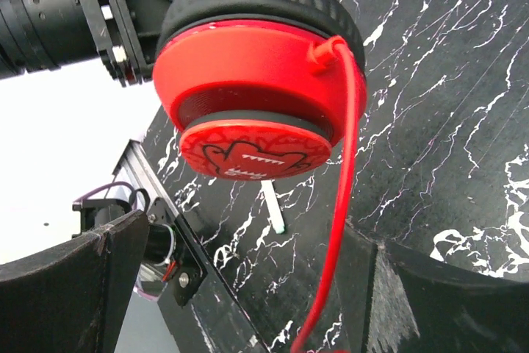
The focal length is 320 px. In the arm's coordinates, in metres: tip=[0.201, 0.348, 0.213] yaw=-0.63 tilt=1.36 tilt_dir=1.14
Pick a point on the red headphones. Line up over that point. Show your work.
Red headphones: pixel (254, 104)
Where the gripper would land: (393, 262)
Error right in the picture ≈ 0.045 m (measured parallel to the ground, though from here the point appears left of the landing spot)
Error up in the picture ≈ 0.022 m
Picture right, in the arm's axes = (cos(yaw), sin(yaw)) = (cos(-0.63), sin(-0.63)) = (0.808, -0.589)
Picture up, in the arm's axes = (-sin(yaw), cos(yaw)) = (0.589, 0.808)
Move = error right × picture right + error up × picture up = 0.045 × (0.808, -0.589) + 0.022 × (0.589, 0.808) = (0.049, -0.009) m
Goal = tip + move = (0.201, 0.348) + (0.049, -0.009) = (0.250, 0.339) m
Length of the move = √(0.049² + (-0.009)²) = 0.050 m
Lined up before moving (within 0.02 m)? 0.050 ≥ 0.02, so no
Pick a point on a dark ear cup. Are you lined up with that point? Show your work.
Dark ear cup: pixel (336, 20)
Where the gripper would land: (393, 262)
Error right in the picture ≈ 0.074 m (measured parallel to the ground, though from here the point appears left of the landing spot)
Error up in the picture ≈ 0.046 m
Picture right, in the arm's axes = (cos(yaw), sin(yaw)) = (cos(-0.63), sin(-0.63)) = (0.808, -0.589)
Picture up, in the arm's axes = (-sin(yaw), cos(yaw)) = (0.589, 0.808)
Move = error right × picture right + error up × picture up = 0.074 × (0.808, -0.589) + 0.046 × (0.589, 0.808) = (0.087, -0.006) m
Goal = tip + move = (0.201, 0.348) + (0.087, -0.006) = (0.288, 0.342) m
Length of the move = √(0.087² + (-0.006)²) = 0.087 m
Lined up (within 0.02 m)? 0.087 ≥ 0.02, so no
